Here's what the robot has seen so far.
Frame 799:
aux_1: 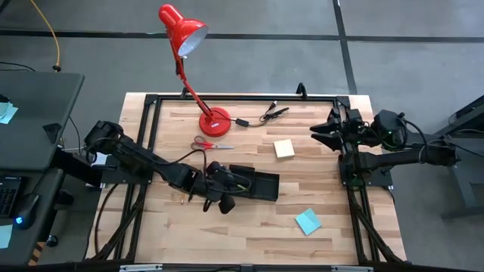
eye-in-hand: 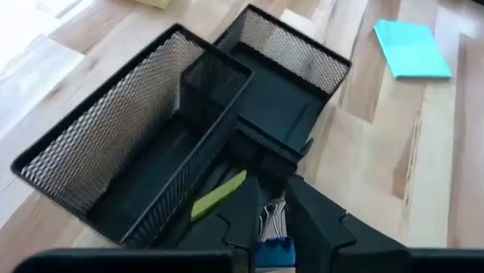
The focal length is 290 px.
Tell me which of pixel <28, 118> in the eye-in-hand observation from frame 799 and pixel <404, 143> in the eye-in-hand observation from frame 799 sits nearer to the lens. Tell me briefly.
Pixel <28, 118> in the eye-in-hand observation from frame 799 is nearer.
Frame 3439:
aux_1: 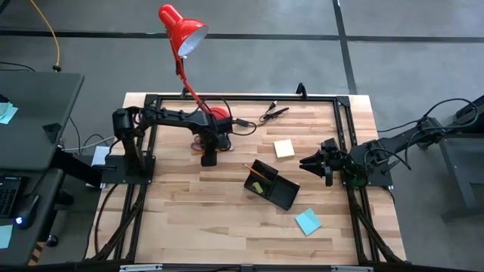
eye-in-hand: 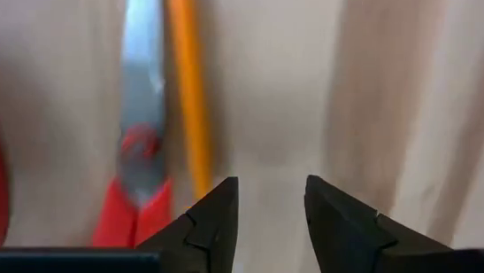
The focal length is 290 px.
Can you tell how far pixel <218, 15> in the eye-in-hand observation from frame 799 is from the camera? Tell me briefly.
12.2 in from the camera.
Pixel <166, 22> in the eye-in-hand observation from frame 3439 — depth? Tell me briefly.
About 3.7 in.
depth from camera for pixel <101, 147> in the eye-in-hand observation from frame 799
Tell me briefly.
Maybe 6.5 in.
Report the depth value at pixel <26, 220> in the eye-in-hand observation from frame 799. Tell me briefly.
Somewhere near 7.5 in.
